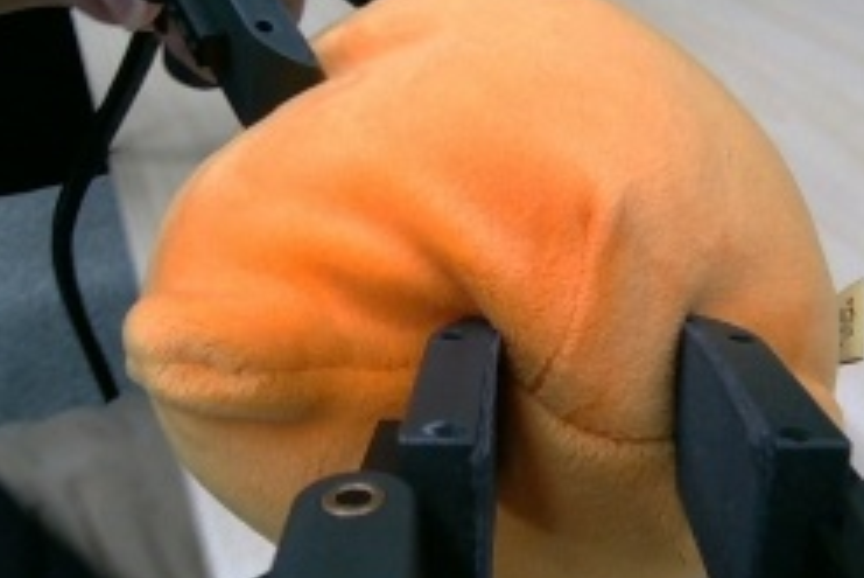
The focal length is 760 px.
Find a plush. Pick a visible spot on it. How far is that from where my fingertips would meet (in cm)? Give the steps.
Where the fingertips would meet: pixel (573, 363), depth: about 11.2 cm
Plush: pixel (522, 176), depth: about 9.7 cm
Forward = object depth - fingertip depth = 9.7 - 11.2 = -1.5 cm
Right of the fingertips: about -0.8 cm
Down from the fingertips: about -2.5 cm
Distance = sqrt(forward^2 + right^2 + down^2) = sqrt((-1.5)^2 + (-0.8)^2 + (-2.5)^2) = 3.0 cm
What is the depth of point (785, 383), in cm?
8.2
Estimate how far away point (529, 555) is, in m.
0.106
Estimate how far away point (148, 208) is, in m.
0.309
